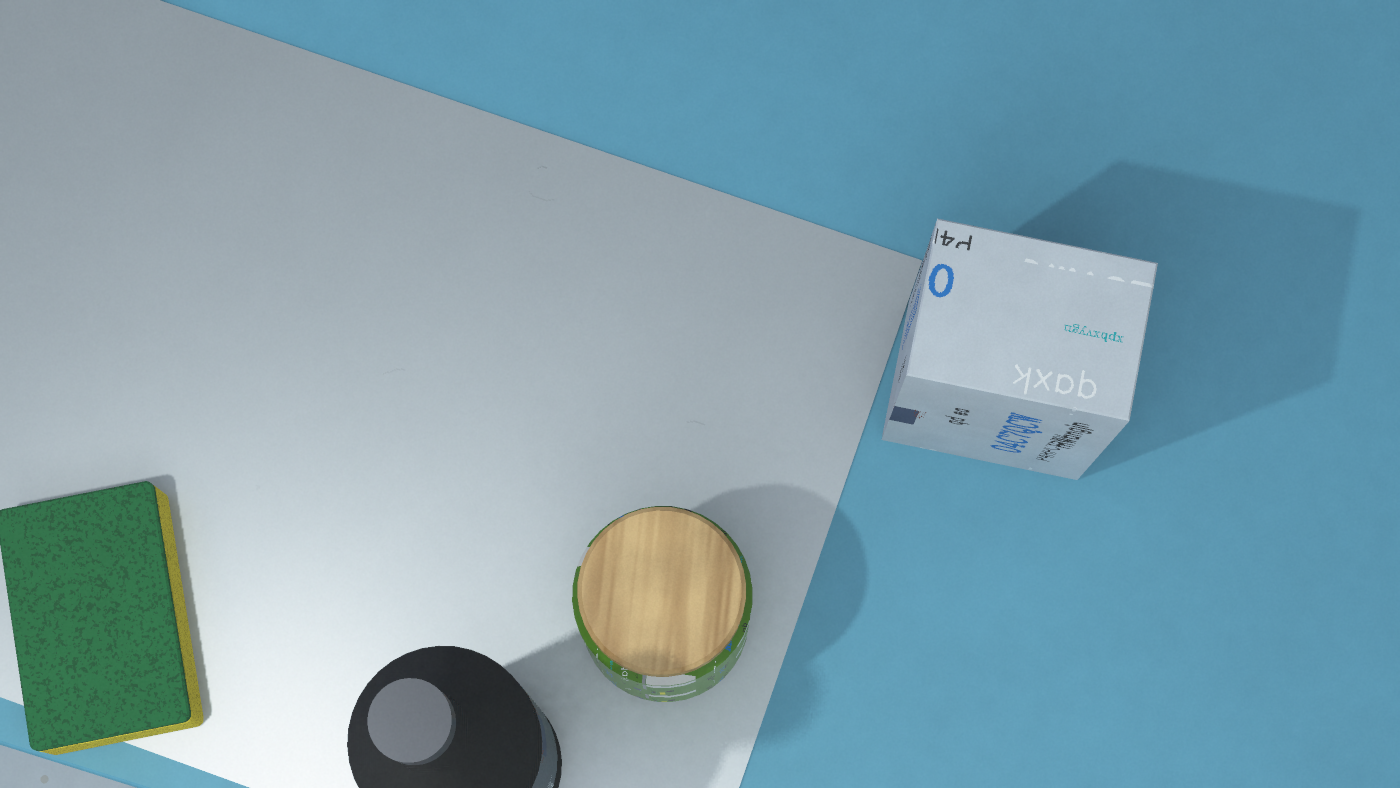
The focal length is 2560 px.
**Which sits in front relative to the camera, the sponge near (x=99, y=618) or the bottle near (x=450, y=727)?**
the bottle

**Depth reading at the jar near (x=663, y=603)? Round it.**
~110 cm

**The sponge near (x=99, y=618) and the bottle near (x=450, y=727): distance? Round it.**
~33 cm

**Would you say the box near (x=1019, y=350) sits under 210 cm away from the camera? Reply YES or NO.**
YES

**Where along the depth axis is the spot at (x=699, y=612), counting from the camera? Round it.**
~110 cm

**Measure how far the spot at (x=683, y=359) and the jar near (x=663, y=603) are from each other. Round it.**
~18 cm

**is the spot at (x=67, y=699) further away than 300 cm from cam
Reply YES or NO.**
NO

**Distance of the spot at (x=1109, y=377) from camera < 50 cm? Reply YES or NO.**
NO

